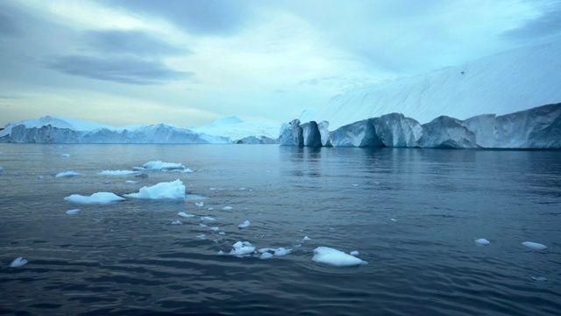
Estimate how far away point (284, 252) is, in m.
6.02
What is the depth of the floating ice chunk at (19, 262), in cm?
549.6
